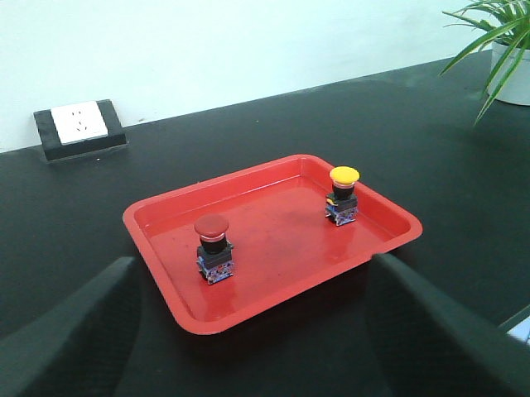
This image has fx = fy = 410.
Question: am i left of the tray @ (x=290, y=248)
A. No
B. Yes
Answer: B

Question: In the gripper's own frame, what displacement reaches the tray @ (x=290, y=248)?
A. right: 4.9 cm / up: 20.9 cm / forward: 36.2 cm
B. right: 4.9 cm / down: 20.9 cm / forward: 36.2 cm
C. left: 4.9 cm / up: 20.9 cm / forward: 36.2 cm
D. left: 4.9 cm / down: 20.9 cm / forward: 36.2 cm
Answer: B

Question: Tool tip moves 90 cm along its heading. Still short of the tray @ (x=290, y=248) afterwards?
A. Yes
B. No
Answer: B

